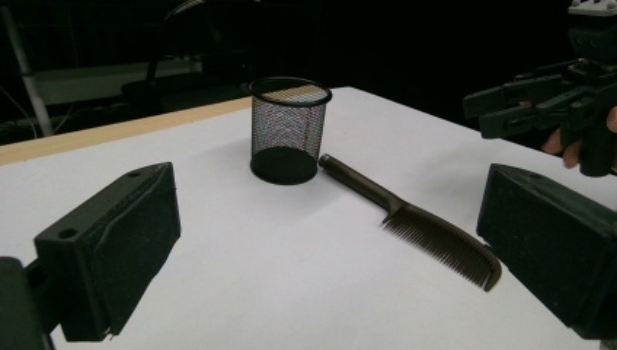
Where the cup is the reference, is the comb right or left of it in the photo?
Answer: Right
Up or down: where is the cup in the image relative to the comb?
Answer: Up
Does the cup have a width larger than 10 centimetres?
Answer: No
